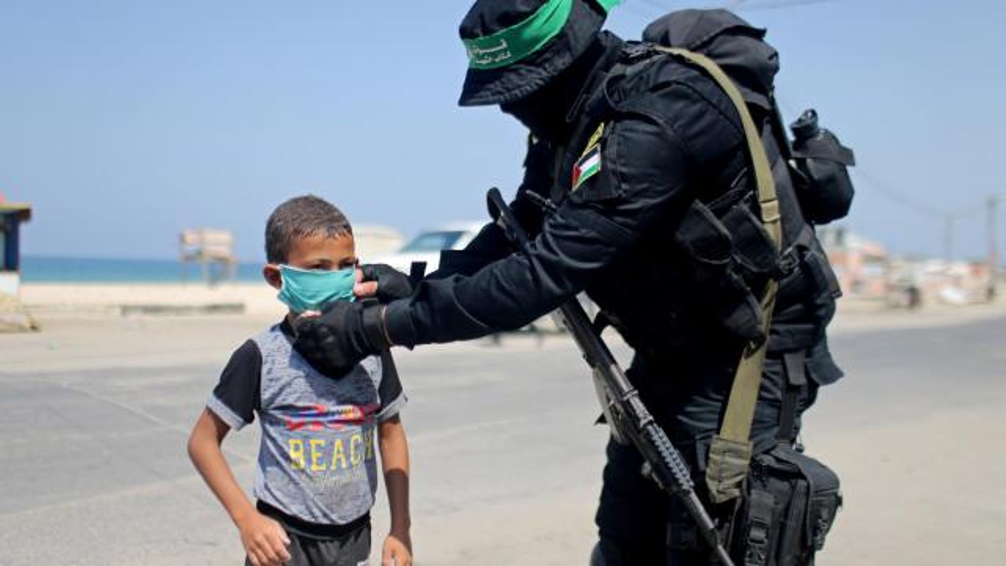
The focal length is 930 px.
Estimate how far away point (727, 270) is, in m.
2.072
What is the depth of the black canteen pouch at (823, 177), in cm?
236.1
